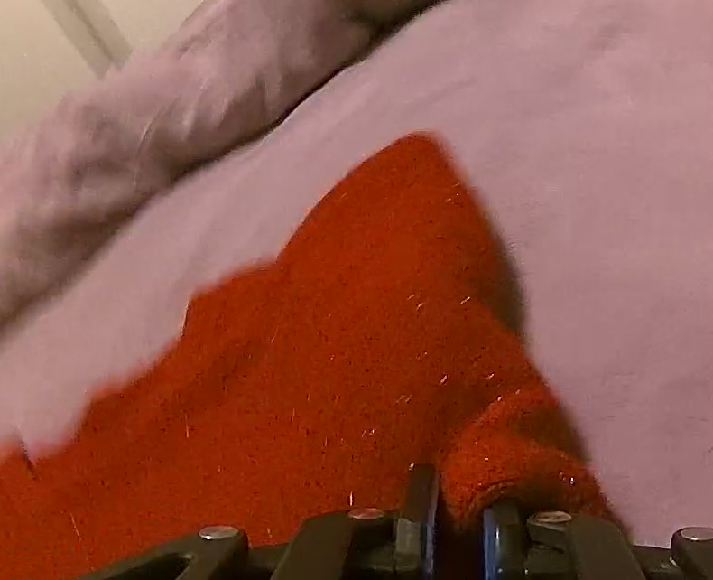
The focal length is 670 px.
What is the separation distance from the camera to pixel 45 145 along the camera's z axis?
0.78m

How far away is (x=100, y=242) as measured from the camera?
2.588 feet

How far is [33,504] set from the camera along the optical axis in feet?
1.03

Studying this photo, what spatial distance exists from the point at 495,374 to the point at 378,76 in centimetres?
46.7

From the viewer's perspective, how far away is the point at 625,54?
320 mm

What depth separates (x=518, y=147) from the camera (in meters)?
0.31

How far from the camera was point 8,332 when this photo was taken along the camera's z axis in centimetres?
82.2

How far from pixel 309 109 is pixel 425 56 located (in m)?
0.15

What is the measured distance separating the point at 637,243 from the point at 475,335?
0.07 m

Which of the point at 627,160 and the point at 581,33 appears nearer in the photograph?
the point at 627,160

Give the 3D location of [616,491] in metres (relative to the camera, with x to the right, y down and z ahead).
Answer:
(0.060, 0.047, 0.144)

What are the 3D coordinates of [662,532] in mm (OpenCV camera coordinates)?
(65, 52, 128)

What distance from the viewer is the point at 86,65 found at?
189.5 cm

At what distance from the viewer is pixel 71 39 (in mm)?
1851

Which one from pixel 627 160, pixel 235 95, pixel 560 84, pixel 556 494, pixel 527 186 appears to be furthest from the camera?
pixel 235 95

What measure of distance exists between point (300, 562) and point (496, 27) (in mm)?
493

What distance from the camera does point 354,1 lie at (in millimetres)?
680

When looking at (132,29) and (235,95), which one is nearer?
(235,95)

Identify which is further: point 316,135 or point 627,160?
point 316,135

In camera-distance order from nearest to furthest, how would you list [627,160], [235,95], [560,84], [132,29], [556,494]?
[556,494]
[627,160]
[560,84]
[235,95]
[132,29]

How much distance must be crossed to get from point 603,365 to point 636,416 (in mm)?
23

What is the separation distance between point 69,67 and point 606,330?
208.6cm

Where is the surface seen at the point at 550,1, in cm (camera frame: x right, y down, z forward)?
(14.3, -22.5, 47.3)
